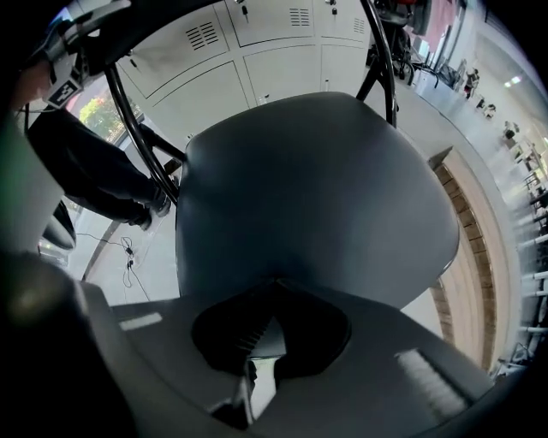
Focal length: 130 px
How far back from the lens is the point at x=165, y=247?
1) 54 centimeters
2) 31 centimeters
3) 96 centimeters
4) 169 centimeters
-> 1
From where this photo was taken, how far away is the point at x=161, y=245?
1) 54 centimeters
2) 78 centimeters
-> 1
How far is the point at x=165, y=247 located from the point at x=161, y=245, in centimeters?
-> 3 centimeters
